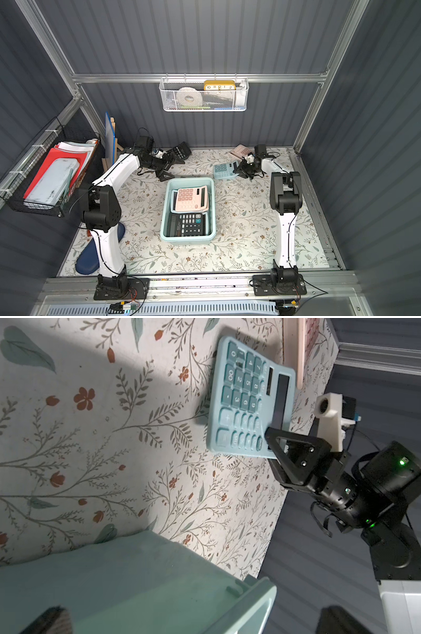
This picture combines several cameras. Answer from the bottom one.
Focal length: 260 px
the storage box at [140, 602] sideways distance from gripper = Left by 0.032 m
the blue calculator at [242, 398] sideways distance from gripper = Right by 0.063 m
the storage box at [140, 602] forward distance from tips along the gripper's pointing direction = 0.056 m
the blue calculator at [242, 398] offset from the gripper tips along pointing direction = 0.260 m
